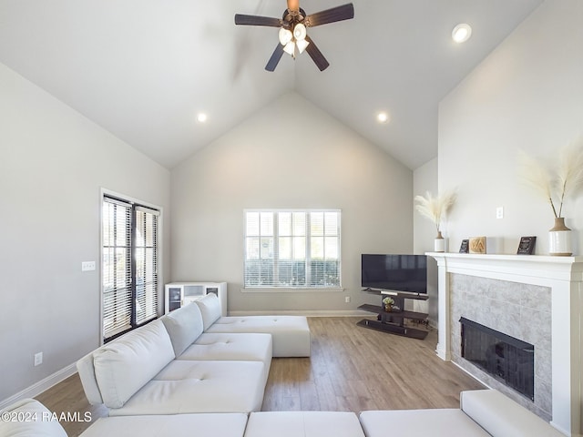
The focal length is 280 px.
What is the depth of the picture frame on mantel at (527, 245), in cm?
244.7
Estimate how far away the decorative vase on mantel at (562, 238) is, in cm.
210.2
